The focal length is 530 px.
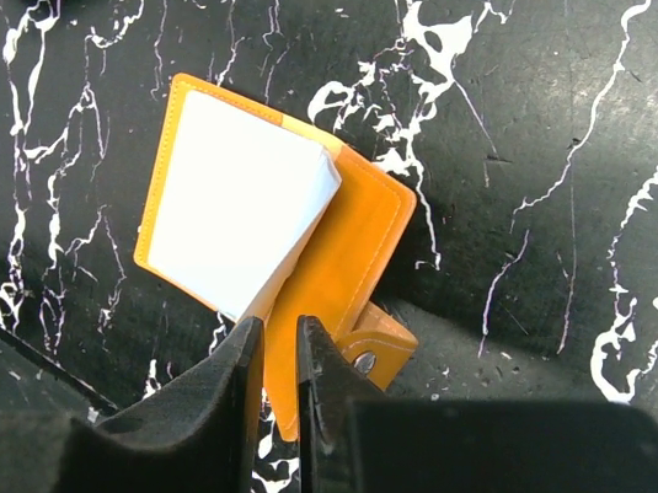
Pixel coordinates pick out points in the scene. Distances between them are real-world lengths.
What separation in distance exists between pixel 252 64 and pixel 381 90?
0.064 metres

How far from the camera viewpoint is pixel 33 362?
13.81 inches

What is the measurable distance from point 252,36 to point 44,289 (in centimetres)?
21.0

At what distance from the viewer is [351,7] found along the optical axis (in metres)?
0.222

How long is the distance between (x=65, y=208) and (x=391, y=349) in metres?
0.226

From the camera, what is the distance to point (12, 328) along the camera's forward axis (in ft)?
1.151

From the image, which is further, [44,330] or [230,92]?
[44,330]

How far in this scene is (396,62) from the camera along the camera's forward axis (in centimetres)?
21.6

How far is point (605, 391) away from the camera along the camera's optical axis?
7.81 inches

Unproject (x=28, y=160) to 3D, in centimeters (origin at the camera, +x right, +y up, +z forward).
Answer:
(-18.5, 5.3, 32.1)

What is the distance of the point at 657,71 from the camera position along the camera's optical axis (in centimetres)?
18.0

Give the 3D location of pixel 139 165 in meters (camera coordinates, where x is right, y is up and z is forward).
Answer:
(-0.101, 0.043, 0.282)

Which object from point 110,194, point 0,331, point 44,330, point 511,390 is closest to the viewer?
point 511,390

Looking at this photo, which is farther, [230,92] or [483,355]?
[230,92]

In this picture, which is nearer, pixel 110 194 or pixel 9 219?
pixel 110 194

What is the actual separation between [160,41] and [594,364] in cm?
24.3

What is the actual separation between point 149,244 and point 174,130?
2.38 inches

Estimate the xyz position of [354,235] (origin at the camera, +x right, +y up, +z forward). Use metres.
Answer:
(0.009, 0.004, 0.186)

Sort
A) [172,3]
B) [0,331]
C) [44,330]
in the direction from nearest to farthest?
[172,3], [44,330], [0,331]

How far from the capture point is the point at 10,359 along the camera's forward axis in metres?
0.364

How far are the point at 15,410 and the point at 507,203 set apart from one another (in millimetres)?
363

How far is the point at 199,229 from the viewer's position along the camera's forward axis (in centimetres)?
25.6

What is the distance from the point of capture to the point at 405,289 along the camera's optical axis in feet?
0.745
